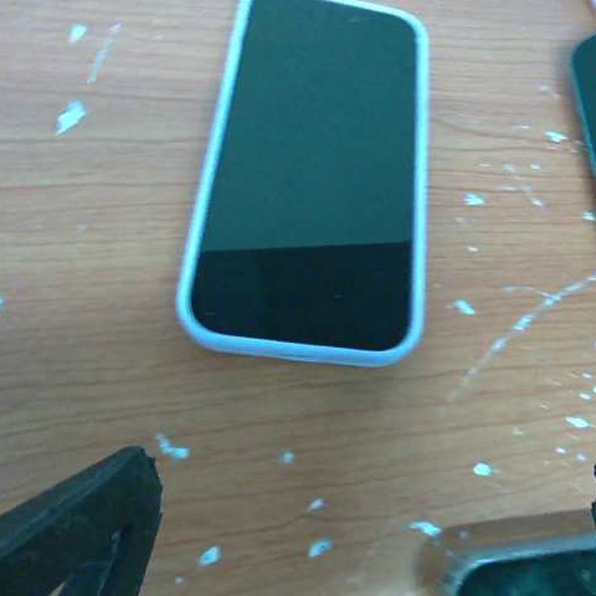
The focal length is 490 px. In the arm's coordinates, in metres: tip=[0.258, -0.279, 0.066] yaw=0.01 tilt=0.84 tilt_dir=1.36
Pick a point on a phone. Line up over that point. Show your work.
Phone: pixel (303, 267)
Spot straight below the gripper: (331, 483)
Gap right in the picture ≈ -0.013 m
Gap up in the picture ≈ 0.064 m
Picture right, in the arm's axes = (cos(yaw), sin(yaw)) = (cos(0.01), sin(0.01)) = (1.000, 0.010)
Picture up, in the arm's axes = (-sin(yaw), cos(yaw)) = (-0.010, 1.000)
Move = gap right × picture right + gap up × picture up = -0.013 × (1.000, 0.010) + 0.064 × (-0.010, 1.000) = (-0.014, 0.064) m
Target = tip + move = (0.258, -0.279) + (-0.014, 0.064) = (0.244, -0.215) m
Distance to move = √((-0.014)² + 0.064²) = 0.066 m
Lined up before moving (within 0.02 m)? 0.066 ≥ 0.02, so no
